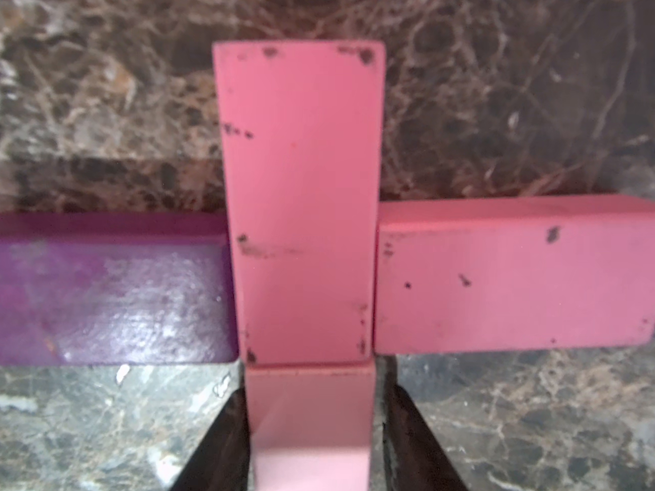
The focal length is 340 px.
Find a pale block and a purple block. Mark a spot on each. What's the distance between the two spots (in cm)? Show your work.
Pale block: at (310, 448), depth ≈ 8.2 cm
Purple block: at (85, 290), depth ≈ 7.0 cm
Difference in the image plane ≈ 6.0 cm
Depth difference = 8.2 - 7.0 = 1.2 cm
Straight-line distance = √(difference in the image plane² + depth difference²) = √(6.0² + 1.2²) = 6.1 cm
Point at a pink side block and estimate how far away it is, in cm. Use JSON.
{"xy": [523, 275], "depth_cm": 7.0}
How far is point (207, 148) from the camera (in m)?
0.08
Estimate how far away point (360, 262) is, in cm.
6.9
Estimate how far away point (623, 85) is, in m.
0.07
